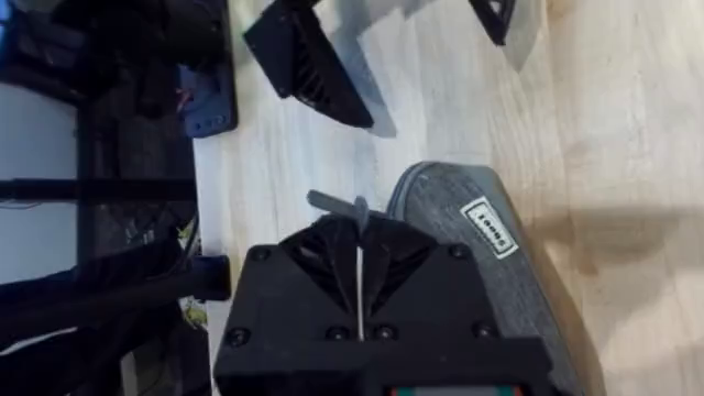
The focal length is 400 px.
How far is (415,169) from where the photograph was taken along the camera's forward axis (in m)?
0.24

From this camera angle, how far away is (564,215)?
263mm

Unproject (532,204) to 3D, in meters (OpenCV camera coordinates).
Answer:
(0.120, 0.008, 0.273)

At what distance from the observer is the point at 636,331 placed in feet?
0.80

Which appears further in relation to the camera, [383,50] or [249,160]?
[249,160]

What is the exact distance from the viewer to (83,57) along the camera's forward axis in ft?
4.56

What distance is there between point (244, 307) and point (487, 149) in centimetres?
22.0

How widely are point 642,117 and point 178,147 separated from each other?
1843mm

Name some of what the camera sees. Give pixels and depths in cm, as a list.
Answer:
- bag (484, 235): 23.5 cm

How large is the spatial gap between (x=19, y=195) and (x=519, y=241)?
132.4 cm

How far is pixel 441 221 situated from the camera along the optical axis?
0.23 metres

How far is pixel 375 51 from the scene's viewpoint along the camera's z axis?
0.33 m

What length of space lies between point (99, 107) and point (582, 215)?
2.44 meters

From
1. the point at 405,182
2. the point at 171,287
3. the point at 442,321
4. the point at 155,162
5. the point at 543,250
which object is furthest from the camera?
the point at 155,162

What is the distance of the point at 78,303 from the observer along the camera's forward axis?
1.005ft

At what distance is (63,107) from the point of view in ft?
6.83

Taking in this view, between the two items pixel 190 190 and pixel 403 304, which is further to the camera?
pixel 190 190

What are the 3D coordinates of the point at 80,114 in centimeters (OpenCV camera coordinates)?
(-145.4, -40.9, 211.7)
